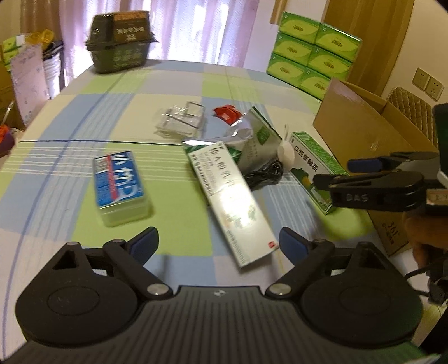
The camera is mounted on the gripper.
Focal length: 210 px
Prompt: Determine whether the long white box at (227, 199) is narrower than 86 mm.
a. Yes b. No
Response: a. Yes

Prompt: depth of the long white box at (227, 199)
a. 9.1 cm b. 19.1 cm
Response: b. 19.1 cm

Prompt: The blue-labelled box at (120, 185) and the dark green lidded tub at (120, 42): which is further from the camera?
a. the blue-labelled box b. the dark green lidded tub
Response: b. the dark green lidded tub

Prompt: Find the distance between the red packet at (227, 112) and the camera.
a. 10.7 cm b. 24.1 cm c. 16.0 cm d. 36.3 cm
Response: d. 36.3 cm

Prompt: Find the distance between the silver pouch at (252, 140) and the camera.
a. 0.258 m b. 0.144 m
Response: a. 0.258 m

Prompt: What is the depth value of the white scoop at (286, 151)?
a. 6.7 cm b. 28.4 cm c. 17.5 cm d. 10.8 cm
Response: b. 28.4 cm

